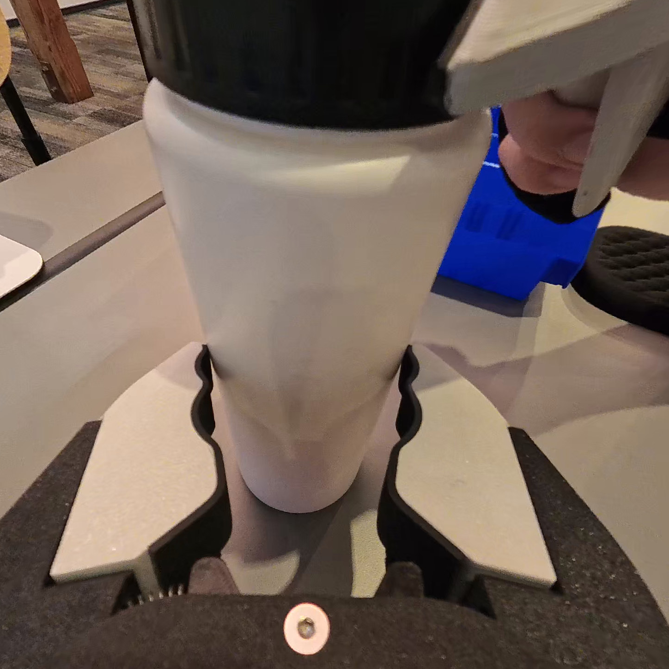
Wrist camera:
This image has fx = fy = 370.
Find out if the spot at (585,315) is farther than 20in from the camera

No

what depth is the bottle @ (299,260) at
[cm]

Roughly 7.2cm

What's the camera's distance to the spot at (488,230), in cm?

Roughly 29.6cm

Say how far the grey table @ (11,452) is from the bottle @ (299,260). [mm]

Roughly 239mm

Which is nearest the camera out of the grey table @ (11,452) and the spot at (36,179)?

The grey table @ (11,452)

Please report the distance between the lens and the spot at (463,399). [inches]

Roughly 3.9in

